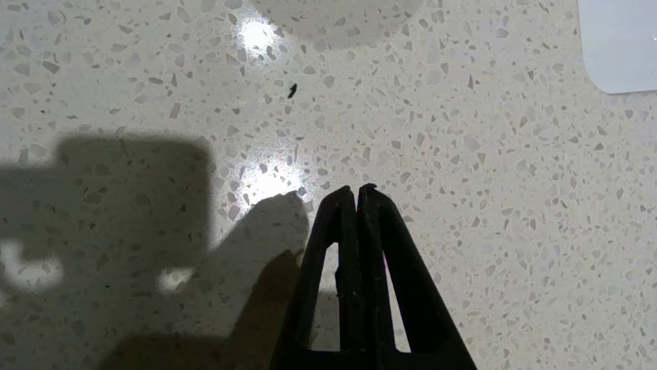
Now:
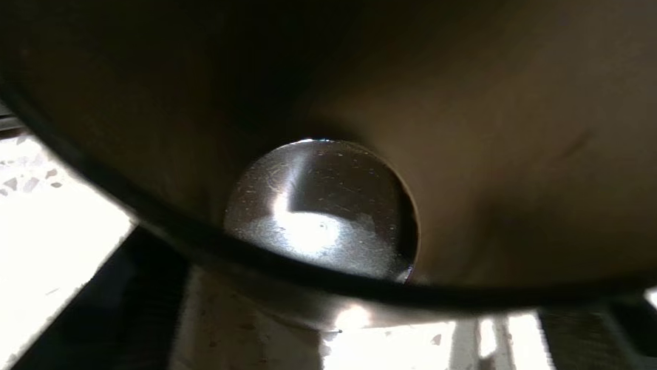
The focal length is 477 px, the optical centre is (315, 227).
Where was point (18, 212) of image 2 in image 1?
out of view
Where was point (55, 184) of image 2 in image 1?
out of view
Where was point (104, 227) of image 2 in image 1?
out of view
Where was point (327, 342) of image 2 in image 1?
out of view
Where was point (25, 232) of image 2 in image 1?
out of view
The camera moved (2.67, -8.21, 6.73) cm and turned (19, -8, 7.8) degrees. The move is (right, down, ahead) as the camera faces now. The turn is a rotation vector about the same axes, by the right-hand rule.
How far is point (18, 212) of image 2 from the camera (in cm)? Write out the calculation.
Same point in image 1: out of view, so can't triangulate
Estimated depth ≈ 13.9 cm
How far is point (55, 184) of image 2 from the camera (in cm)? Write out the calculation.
Same point in image 1: out of view, so can't triangulate
Estimated depth ≈ 14.2 cm
